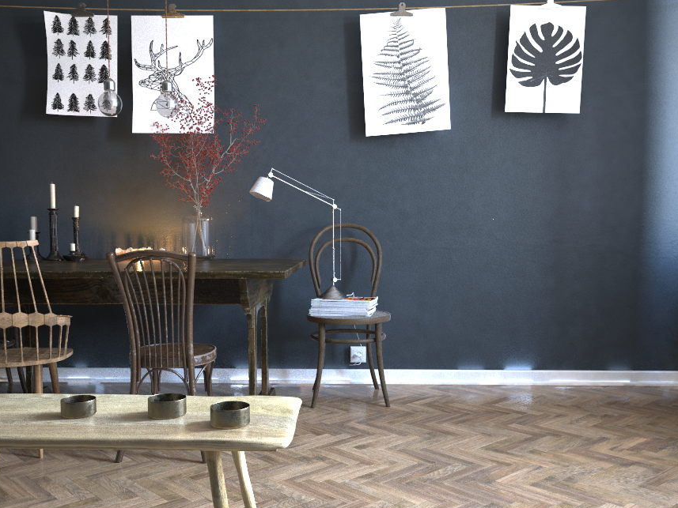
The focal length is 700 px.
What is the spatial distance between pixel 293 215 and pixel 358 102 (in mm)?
737

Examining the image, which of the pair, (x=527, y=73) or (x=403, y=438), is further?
(x=527, y=73)

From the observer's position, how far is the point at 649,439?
2937mm

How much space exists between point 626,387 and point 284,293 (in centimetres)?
199

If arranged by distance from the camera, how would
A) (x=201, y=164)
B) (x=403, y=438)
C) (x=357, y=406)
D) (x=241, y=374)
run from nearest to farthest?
(x=403, y=438) → (x=357, y=406) → (x=201, y=164) → (x=241, y=374)

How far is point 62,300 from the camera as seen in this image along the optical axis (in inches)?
121

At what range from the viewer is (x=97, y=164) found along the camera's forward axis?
13.3ft

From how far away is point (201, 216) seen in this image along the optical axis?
3733 millimetres

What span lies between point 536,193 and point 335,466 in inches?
82.6

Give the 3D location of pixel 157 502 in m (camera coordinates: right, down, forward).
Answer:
(-0.59, 0.81, 2.27)

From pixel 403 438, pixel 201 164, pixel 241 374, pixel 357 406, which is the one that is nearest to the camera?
pixel 403 438

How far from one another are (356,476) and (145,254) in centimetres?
111

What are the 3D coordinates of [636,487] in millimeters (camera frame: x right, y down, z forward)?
(1024, 806, 2391)

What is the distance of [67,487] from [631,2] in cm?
368

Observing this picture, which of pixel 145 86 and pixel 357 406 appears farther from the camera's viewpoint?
pixel 145 86

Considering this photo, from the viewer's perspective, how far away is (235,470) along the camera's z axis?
8.43ft

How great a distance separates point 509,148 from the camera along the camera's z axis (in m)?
3.96

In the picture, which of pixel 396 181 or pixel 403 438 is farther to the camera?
pixel 396 181

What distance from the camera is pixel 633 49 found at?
3918 millimetres

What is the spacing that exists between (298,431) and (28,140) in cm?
238

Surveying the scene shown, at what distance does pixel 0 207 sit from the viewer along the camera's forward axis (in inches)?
161

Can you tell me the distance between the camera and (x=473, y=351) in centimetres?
401

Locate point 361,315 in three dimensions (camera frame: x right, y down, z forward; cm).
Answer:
(12, 31, 352)
